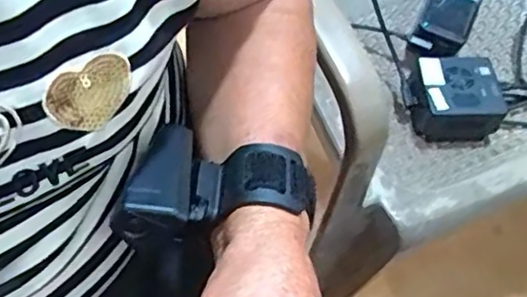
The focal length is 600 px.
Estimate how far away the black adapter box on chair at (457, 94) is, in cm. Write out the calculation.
Opposite edges: (410, 107), (507, 107)
True size ≈ 9.9 cm
Size in pixels = 507 − 410 = 97 px
Distance = focal length × true size / size in pixels = 600 × 9.9 / 97 = 61.2 cm
